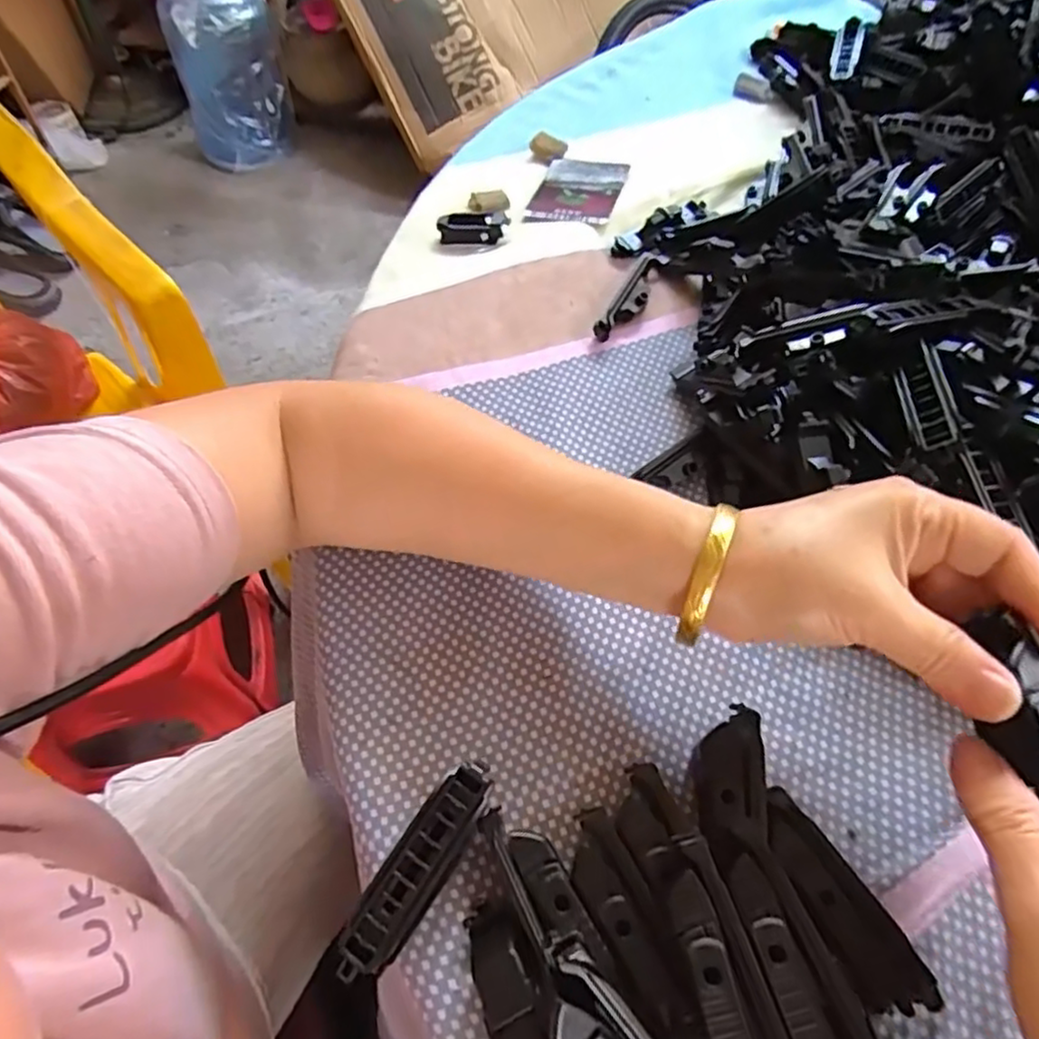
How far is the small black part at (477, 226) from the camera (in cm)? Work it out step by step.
Edges: (436, 222), (507, 223)
Actual size: about 4.8 cm
Size in pixels = sqrt((507 - 436)^2 + (223 - 222)^2) = 71 px
Focal length: about 670 px
Distance = focal length * actual size / size in pixels = 670 * 4.8 / 71 = 45.3 cm
